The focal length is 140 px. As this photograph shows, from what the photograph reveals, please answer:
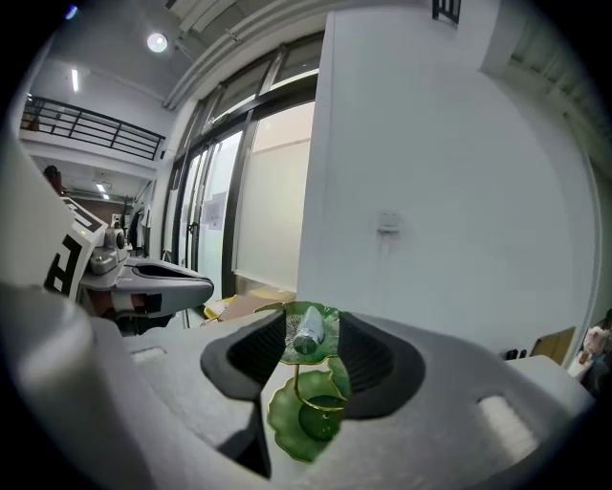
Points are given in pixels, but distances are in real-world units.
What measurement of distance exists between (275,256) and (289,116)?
4.455 feet

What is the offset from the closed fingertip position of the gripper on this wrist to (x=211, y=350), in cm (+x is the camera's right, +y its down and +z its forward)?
(-3.2, -0.9, -6.4)

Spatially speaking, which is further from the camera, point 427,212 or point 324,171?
point 324,171

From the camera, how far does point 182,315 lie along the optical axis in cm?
68.0

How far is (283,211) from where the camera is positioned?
3.578 ft

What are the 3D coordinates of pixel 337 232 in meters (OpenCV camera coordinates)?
(0.118, -0.040, 0.605)

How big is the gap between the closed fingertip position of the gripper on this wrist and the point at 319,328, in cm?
10.5

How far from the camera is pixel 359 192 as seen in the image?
57.3 centimetres

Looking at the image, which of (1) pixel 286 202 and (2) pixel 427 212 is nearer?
(2) pixel 427 212

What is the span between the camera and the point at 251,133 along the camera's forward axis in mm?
1283

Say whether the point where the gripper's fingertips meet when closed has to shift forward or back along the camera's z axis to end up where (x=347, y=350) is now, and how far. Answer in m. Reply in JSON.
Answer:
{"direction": "back", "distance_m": 0.022}

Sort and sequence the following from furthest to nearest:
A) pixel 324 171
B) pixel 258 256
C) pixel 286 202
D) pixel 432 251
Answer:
pixel 258 256 > pixel 286 202 > pixel 324 171 > pixel 432 251

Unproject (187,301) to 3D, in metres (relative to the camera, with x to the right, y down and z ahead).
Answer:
(-0.126, 0.063, 0.117)

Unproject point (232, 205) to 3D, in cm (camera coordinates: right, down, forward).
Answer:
(-74.8, -35.4, 129.3)

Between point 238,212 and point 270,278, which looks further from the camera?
point 238,212

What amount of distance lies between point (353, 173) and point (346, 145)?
5.94 inches

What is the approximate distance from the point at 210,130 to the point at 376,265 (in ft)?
8.386

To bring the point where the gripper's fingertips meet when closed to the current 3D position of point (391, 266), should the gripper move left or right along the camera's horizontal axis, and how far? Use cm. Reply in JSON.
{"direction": "right", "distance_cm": 33.1}

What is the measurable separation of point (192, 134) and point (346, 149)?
297.9 centimetres

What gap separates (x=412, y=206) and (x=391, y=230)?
0.135m

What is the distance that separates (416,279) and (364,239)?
26.2cm

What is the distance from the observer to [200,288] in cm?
12.9

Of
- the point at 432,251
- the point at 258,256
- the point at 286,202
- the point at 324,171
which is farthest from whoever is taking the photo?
the point at 258,256

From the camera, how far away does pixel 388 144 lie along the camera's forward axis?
517 millimetres

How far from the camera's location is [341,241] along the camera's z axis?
23.52 inches

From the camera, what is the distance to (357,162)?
57.4 cm

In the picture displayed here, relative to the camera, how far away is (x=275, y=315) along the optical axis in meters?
0.093
